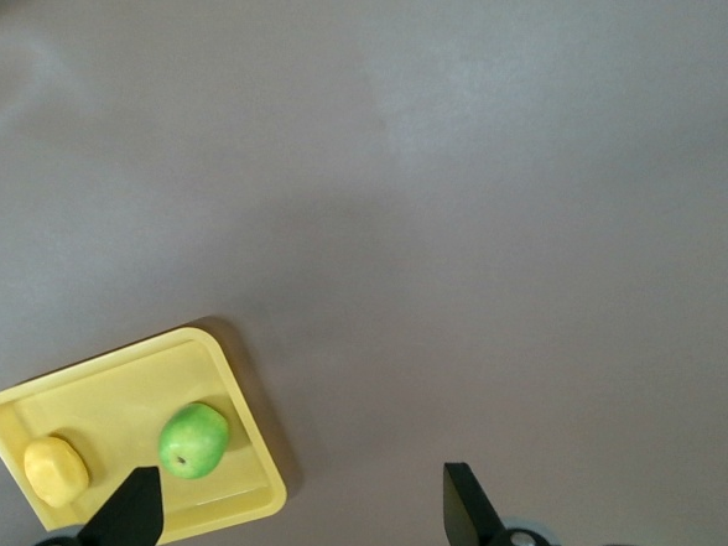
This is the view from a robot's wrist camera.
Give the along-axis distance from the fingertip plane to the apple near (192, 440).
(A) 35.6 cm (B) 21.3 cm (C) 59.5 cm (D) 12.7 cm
(A) 35.6 cm
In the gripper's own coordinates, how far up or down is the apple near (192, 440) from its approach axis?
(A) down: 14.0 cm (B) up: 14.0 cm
(A) down: 14.0 cm
